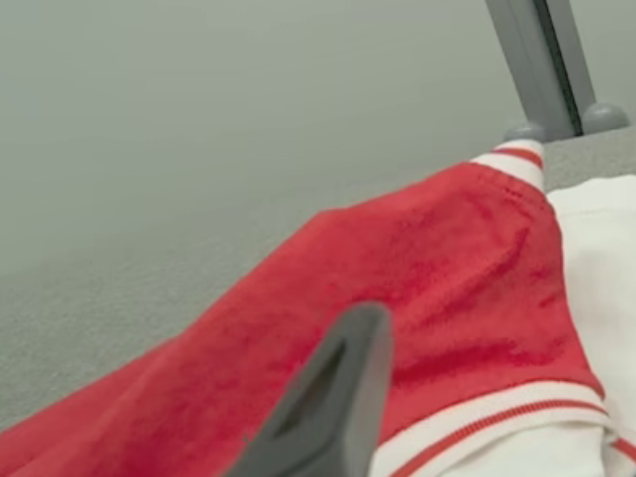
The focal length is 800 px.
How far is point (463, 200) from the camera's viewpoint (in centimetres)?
23.1

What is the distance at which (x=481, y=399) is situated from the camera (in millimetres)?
191

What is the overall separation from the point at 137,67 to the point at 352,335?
724 mm

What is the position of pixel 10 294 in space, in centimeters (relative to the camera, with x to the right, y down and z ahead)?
(-17.3, 3.4, 52.8)

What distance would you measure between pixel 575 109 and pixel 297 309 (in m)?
0.526

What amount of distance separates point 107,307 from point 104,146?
1.473 ft

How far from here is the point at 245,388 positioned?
0.733 feet

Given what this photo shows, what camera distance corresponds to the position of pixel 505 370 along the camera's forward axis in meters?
0.198

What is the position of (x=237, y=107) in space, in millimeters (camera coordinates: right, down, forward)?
(-68, -118, 780)

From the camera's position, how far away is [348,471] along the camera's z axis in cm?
8.7

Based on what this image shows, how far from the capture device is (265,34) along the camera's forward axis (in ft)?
2.387

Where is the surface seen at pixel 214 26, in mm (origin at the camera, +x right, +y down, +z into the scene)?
(-82, -180, 739)

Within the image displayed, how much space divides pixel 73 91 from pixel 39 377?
486 mm

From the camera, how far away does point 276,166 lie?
0.802m

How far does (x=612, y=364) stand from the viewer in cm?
21.7

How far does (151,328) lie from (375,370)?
30.2 cm

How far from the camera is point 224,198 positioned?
2.775 ft
